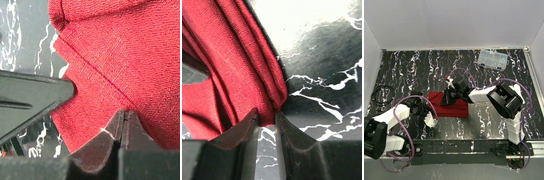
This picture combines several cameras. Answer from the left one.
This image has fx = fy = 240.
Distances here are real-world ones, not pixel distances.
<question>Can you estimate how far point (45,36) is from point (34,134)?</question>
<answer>about 13.1 cm</answer>
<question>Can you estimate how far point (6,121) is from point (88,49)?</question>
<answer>about 8.0 cm</answer>
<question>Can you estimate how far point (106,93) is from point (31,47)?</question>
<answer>about 14.7 cm</answer>
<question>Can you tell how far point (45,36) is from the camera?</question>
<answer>about 24.8 cm</answer>
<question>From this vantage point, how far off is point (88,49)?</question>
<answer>about 17.0 cm</answer>
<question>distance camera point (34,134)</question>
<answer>about 31.8 cm</answer>
